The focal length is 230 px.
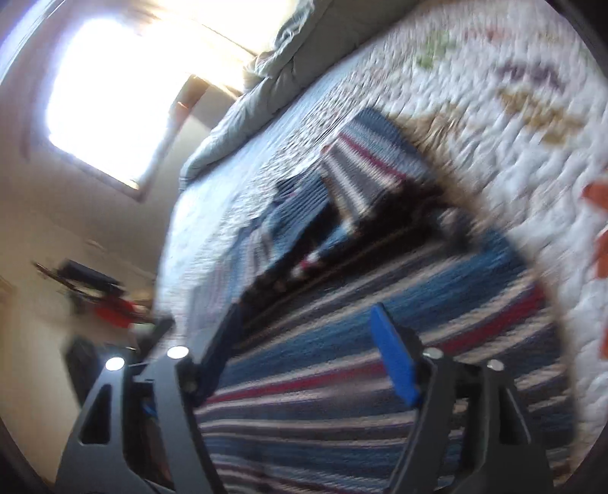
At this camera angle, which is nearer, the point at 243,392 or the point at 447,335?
the point at 447,335

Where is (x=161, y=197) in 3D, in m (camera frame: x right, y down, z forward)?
(-1.405, -0.509, 1.928)

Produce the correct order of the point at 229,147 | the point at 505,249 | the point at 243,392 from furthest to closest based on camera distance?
the point at 229,147 > the point at 243,392 > the point at 505,249

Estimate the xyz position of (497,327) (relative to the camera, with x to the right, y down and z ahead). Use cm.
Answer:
(10.3, 4.2, 8.8)

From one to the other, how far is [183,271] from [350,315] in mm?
725

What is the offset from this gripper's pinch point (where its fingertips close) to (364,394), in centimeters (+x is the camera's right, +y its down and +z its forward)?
(3.8, 6.0, 0.3)

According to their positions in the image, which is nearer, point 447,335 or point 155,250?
point 447,335

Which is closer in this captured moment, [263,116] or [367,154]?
[367,154]

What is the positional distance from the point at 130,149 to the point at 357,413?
247.1 cm

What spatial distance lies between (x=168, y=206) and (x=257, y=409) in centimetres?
231.5

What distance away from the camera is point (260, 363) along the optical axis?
224 millimetres

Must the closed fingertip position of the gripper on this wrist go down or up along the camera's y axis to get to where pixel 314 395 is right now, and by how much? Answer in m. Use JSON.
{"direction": "down", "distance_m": 0.077}

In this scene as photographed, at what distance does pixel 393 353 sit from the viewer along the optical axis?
0.274 feet

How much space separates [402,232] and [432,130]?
0.397ft

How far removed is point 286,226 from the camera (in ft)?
0.941

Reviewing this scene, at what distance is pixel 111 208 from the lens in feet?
6.003

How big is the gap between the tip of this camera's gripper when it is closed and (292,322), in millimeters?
93

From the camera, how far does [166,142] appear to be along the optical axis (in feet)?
5.264

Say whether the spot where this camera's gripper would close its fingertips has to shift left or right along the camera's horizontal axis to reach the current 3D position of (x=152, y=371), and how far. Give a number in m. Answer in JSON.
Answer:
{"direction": "left", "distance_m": 0.054}

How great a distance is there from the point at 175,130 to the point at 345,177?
1980 mm

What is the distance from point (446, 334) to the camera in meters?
0.111

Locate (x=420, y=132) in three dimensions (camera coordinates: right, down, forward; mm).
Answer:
(117, -120, 196)

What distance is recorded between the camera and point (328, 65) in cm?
50.2

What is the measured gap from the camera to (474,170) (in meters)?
0.141

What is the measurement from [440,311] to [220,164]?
107.8 cm

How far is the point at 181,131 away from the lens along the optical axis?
1574 millimetres

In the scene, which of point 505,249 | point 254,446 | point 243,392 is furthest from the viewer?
point 243,392
